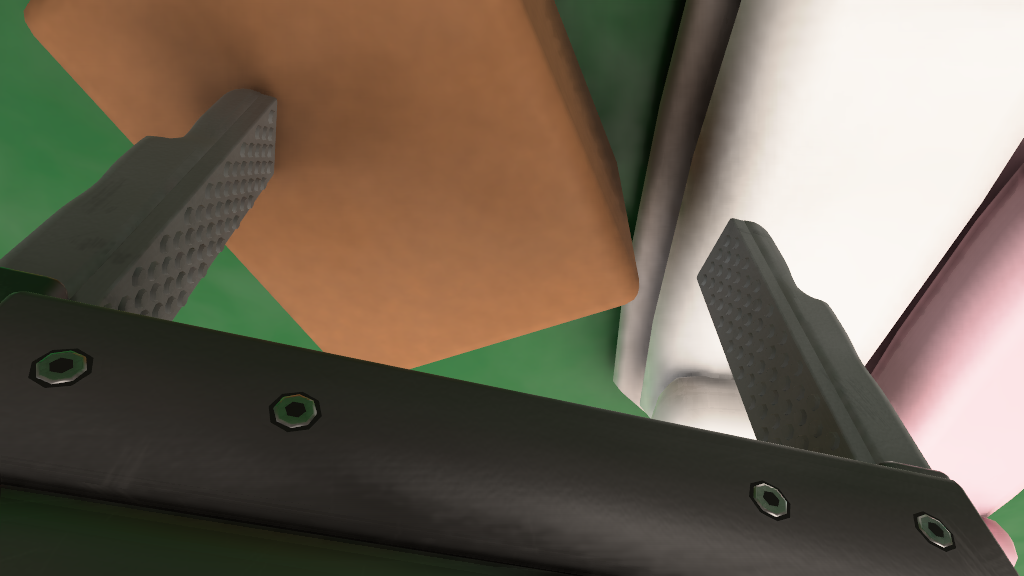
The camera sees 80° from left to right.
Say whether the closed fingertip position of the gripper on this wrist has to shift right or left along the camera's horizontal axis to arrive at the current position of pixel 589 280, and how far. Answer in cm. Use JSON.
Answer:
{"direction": "right", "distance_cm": 2.2}

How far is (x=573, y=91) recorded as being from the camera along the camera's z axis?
0.163 metres

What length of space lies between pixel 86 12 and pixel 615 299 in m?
0.138

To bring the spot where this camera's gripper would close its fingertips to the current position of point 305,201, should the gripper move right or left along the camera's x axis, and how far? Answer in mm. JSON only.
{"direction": "left", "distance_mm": 50}

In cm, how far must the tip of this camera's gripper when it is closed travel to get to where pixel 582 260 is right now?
2.8

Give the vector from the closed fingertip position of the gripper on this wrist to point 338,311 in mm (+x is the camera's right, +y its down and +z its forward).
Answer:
(-49, 30, 27)

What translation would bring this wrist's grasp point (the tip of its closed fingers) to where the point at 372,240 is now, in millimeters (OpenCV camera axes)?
(-35, 10, 10)

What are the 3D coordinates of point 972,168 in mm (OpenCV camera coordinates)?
(125, -33, 167)

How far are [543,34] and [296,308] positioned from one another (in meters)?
0.102

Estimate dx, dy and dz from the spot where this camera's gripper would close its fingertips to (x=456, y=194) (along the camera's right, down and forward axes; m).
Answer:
(-0.012, 0.000, 0.000)

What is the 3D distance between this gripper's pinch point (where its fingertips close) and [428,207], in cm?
2.0

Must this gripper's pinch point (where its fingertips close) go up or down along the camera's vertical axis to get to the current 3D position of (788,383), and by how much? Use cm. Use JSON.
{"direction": "down", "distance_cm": 4.1}

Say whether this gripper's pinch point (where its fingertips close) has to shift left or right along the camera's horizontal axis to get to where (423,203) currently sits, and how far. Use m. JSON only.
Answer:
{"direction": "left", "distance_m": 0.021}

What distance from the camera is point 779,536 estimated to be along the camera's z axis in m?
0.063

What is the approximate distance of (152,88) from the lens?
0.136 m

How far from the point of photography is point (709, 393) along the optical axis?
21.6cm

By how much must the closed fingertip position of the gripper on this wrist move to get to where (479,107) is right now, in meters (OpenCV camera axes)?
(-0.006, -0.017, -0.015)

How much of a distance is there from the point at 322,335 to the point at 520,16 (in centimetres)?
10.9

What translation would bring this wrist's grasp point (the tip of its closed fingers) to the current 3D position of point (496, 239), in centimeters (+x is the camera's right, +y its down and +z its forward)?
(-0.3, 1.0, 0.8)

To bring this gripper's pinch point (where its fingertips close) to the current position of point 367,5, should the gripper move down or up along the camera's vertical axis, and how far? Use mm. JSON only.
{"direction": "up", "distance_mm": 34}
